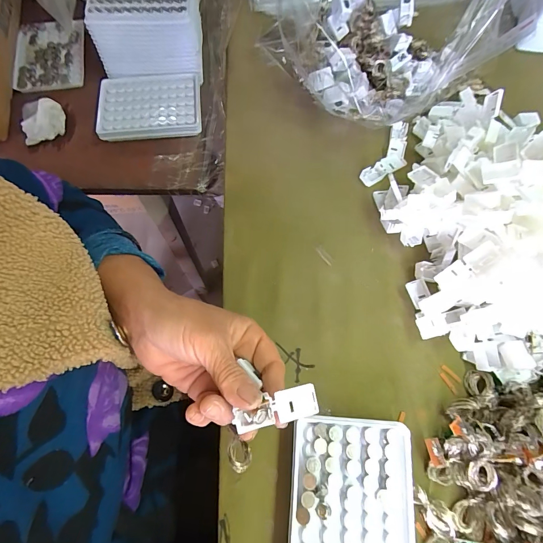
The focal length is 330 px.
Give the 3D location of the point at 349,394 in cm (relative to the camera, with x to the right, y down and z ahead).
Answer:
(7.2, 11.4, 30.1)

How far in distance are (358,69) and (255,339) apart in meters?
0.33

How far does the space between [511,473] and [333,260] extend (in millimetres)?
229

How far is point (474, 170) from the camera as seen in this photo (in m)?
0.31

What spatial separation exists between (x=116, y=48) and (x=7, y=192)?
307 millimetres

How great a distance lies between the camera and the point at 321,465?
0.26m

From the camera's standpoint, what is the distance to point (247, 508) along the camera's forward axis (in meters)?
0.27

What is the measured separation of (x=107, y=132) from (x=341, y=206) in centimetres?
30.8

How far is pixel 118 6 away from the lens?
0.39 meters

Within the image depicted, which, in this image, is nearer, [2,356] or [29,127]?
[2,356]

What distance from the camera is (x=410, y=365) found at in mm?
308

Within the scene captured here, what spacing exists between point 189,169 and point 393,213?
0.25 metres

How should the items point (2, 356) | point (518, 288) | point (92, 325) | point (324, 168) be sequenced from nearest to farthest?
point (2, 356) < point (92, 325) < point (518, 288) < point (324, 168)

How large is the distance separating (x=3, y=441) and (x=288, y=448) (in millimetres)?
202

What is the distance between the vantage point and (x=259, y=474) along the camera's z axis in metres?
0.28

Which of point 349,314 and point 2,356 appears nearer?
point 2,356

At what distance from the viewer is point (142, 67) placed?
0.43 m

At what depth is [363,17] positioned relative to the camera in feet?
1.21

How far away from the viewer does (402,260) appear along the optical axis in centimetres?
34.0

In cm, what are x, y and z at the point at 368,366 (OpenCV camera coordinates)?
(9.1, 9.0, 30.8)

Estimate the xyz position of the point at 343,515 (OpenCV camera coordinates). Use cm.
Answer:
(5.6, 18.9, 25.3)

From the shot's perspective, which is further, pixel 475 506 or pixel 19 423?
pixel 475 506

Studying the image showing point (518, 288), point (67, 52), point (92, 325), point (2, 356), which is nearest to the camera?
point (2, 356)
